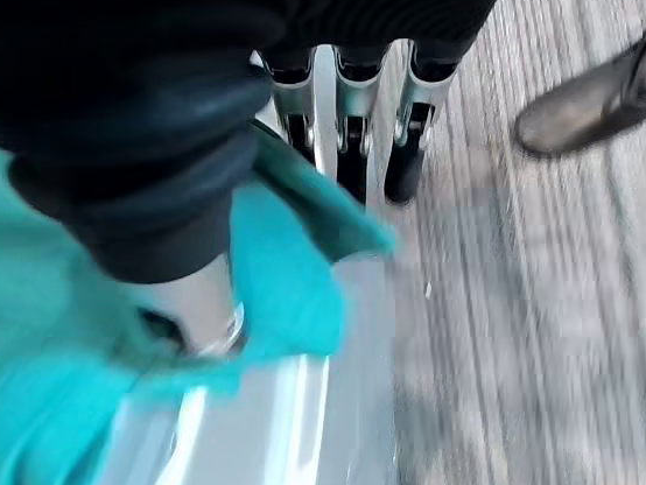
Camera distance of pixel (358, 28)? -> 7.8 cm
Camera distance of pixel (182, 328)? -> 8.9 cm
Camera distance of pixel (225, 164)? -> 6.4 cm
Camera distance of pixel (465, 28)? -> 8.4 cm
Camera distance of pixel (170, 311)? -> 8.1 cm
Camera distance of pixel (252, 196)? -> 12.1 cm
